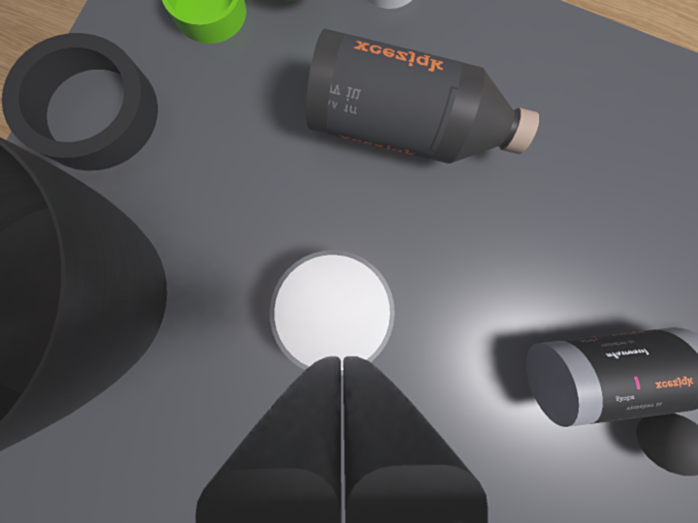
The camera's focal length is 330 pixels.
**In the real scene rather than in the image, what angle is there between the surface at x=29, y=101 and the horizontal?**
Approximately 90 deg

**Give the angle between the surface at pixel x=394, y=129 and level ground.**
Approximately 65 deg

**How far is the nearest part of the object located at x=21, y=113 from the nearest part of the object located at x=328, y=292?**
Approximately 16.0 centimetres

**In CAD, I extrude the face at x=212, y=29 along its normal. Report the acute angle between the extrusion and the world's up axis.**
Approximately 89 deg

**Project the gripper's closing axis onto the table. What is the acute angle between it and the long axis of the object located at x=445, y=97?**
Approximately 14 deg

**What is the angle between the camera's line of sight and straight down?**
Approximately 8 deg

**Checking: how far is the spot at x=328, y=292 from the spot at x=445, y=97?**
Approximately 14.8 centimetres

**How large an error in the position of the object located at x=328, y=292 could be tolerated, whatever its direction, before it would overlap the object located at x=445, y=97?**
Approximately 8.4 centimetres

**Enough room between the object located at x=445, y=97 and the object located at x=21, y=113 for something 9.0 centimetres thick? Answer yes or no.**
Yes

